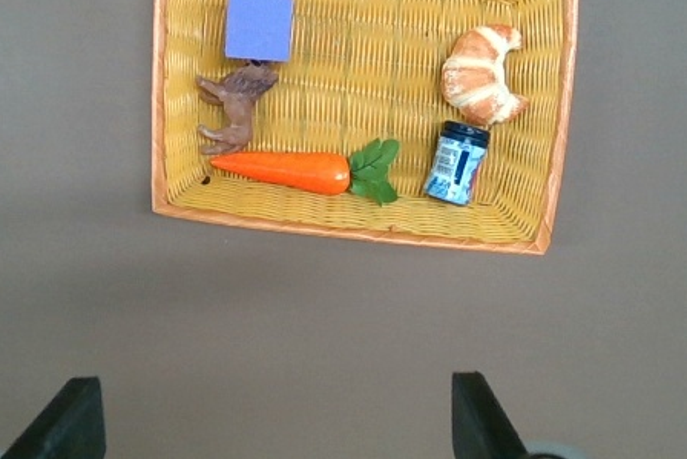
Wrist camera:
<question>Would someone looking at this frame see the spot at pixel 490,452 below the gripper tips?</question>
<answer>Yes.</answer>
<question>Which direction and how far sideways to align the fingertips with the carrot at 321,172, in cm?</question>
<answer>1.7 centimetres right to line up with the carrot at 321,172.</answer>
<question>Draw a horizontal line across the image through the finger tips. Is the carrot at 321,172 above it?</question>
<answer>Yes.</answer>
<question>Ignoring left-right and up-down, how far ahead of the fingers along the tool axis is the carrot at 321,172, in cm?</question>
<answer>43.7 centimetres more.</answer>
